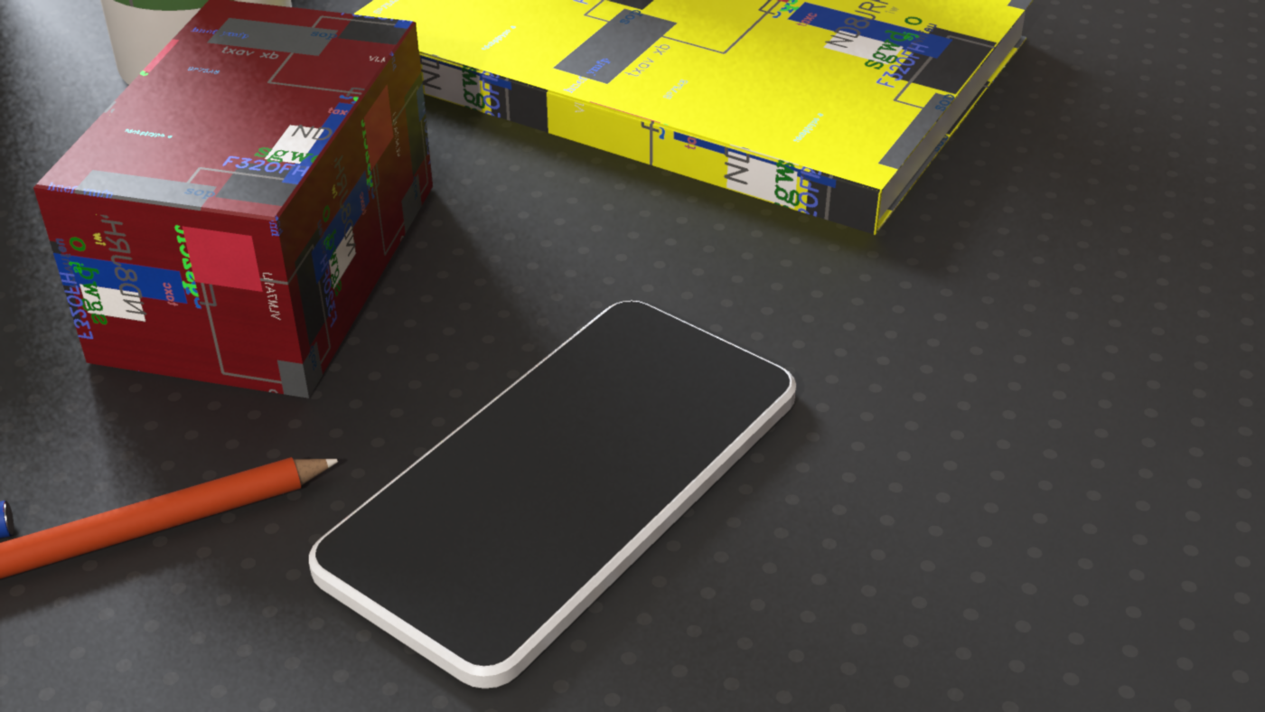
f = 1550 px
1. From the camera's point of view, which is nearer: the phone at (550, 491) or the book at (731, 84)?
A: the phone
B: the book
A: the phone
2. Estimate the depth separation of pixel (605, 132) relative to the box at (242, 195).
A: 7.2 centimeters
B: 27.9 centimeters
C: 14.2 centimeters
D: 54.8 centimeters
C: 14.2 centimeters
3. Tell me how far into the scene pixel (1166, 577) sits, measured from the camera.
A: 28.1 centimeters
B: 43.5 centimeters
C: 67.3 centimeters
B: 43.5 centimeters
